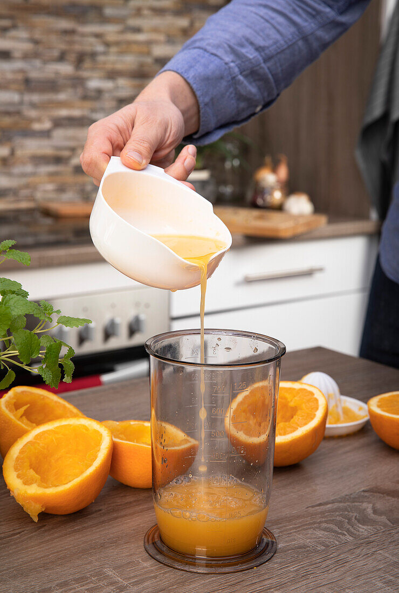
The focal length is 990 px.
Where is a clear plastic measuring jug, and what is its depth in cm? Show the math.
Location: (212, 448)
Opposite edges: (208, 571), (215, 331)
Span in the image = √((215 - 208)² + (571 - 331)²) = 240 px
True span ≈ 18.1 cm
Distance from the camera = focal length · true span / span in the image = 990 · 18.1 / 240 = 74.7 cm
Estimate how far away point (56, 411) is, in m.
0.873
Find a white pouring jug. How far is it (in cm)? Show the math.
Location: (148, 217)
Opposite edges: (100, 185), (212, 273)
Span in the image = √((212 - 100)² + (273 - 185)²) = 142 px
True span ≈ 13.0 cm
Distance from the camera = focal length · true span / span in the image = 990 · 13.0 / 142 = 90.6 cm
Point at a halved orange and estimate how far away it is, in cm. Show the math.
Location: (298, 421)
Opposite edges: (291, 464), (305, 383)
Span in the image = √((305 - 291)² + (464 - 383)²) = 82 px
True span ≈ 7.3 cm
Distance from the camera = focal length · true span / span in the image = 990 · 7.3 / 82 = 88.1 cm
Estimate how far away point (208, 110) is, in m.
1.195
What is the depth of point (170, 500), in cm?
74.2
